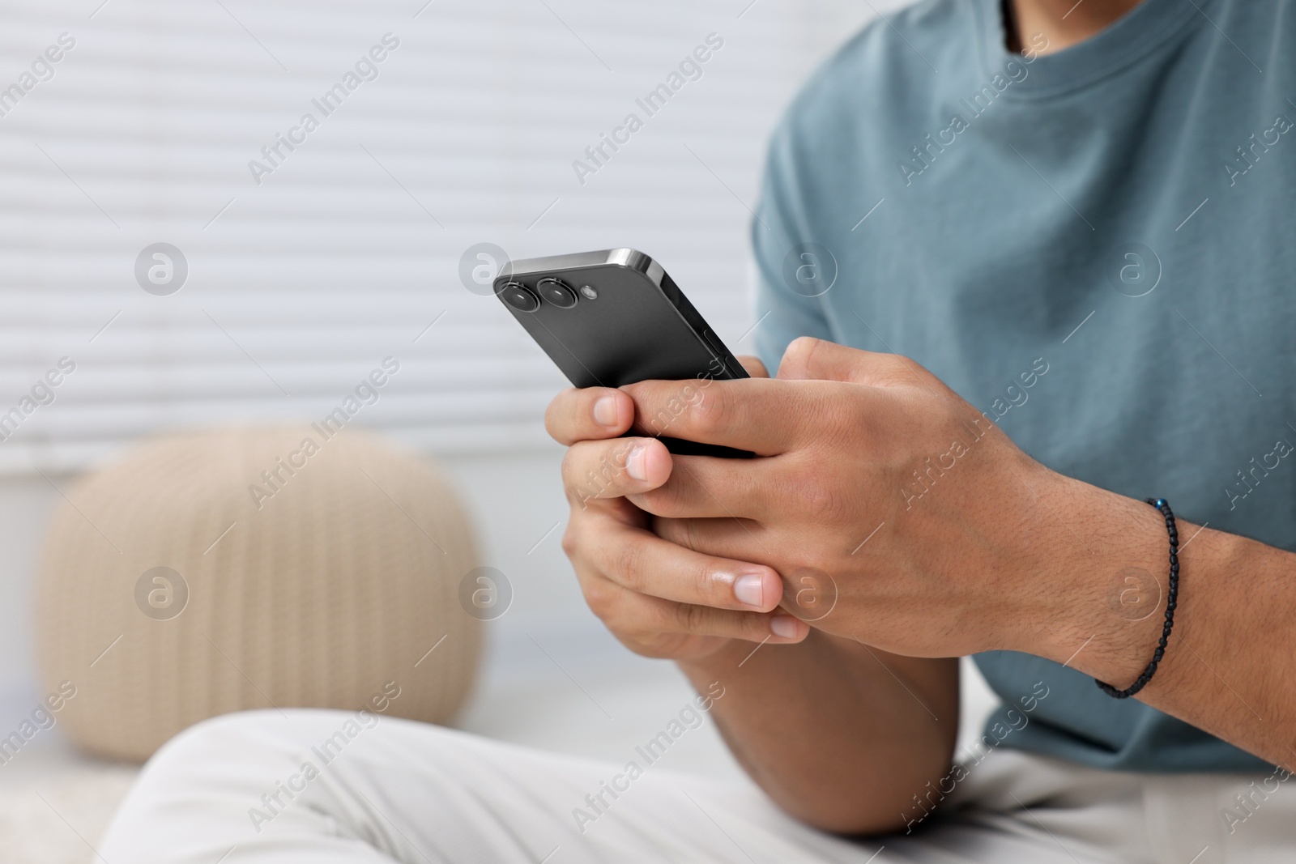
Operator: how big is the black bead bracelet at x=1170, y=611 lengthwise
Report lengths in centimetres. A rough figure will do.
Robot: around 7 centimeters
Operator: Estimate the physical length of the dual camera module at x=543, y=291 from the picture. Report lengths in centimetres. A rough figure will do.
Robot: around 3 centimeters
Operator: Taking depth into account, what's the distance between the dual camera module at x=543, y=291 and the black bead bracelet at x=1170, y=611, in centimetres? A rough figure will do.
Robot: around 24 centimeters
Operator: Need depth of the dual camera module at x=543, y=291 from the camera. Report lengths in centimetres. A rough figure will do.
Robot: around 46 centimeters
Operator: I'd like the distance from the camera to the black bead bracelet at x=1170, y=611. Report lengths in centimetres. A rough figure will do.
Robot: around 47 centimeters
